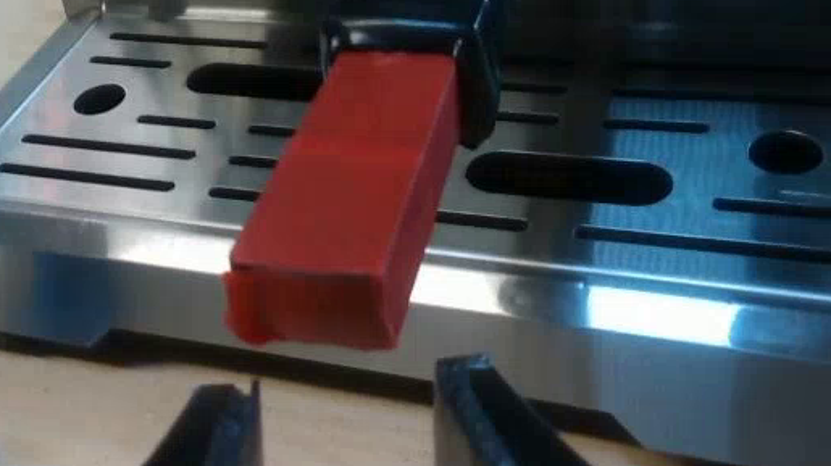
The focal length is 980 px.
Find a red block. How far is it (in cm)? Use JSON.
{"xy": [326, 255], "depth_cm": 12.3}
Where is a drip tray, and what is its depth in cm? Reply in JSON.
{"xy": [631, 247], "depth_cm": 25.5}
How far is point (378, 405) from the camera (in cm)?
30.2
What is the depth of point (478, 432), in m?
0.098
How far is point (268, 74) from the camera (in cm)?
34.6
